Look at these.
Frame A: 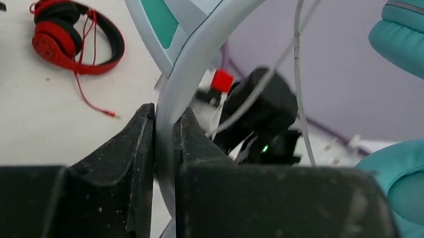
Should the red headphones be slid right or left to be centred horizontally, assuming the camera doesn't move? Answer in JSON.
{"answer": "right"}
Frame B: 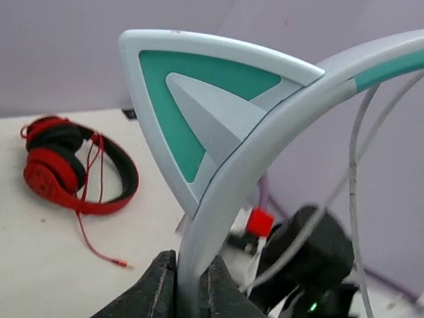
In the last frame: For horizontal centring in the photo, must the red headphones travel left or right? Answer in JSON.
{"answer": "right"}
